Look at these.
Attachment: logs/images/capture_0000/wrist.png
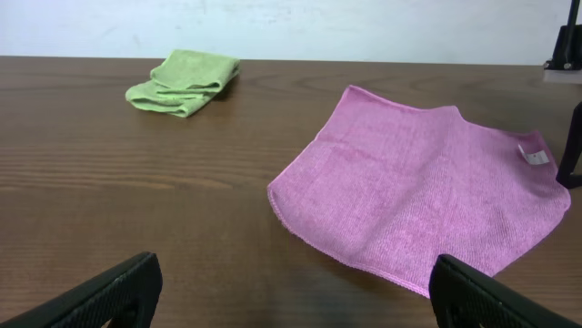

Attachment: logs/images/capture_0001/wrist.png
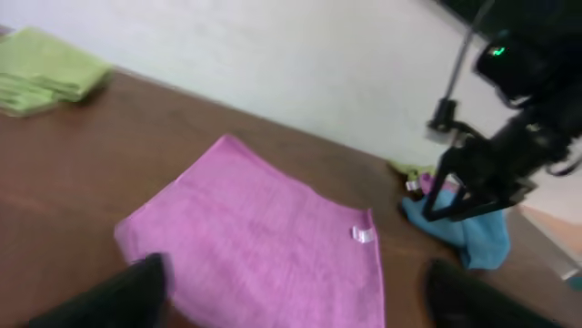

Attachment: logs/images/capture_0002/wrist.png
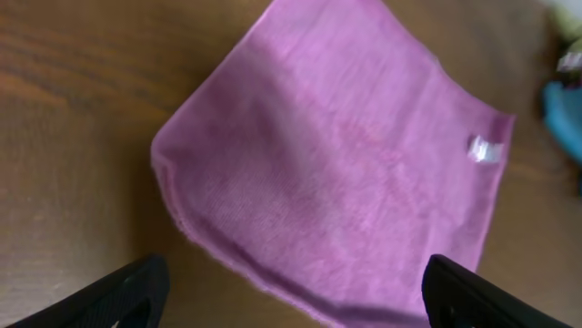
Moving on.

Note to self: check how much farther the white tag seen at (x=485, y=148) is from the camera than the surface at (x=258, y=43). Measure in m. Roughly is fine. 0.12 m more distance.
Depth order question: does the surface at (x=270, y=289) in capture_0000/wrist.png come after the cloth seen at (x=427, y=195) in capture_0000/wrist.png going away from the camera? no
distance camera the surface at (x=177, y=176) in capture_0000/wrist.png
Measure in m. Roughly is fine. I'd estimate 0.33 m.
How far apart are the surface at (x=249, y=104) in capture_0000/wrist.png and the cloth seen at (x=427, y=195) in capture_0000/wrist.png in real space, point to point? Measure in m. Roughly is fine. Estimated: 0.28 m.
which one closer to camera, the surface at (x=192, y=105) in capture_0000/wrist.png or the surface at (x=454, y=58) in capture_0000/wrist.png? I'd say the surface at (x=192, y=105) in capture_0000/wrist.png.
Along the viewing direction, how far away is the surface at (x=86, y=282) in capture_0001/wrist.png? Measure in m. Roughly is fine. Approximately 0.24 m.
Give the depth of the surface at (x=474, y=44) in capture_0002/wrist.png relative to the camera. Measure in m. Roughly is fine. 0.40 m.
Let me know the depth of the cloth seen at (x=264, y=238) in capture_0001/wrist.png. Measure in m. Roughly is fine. That's 0.38 m.
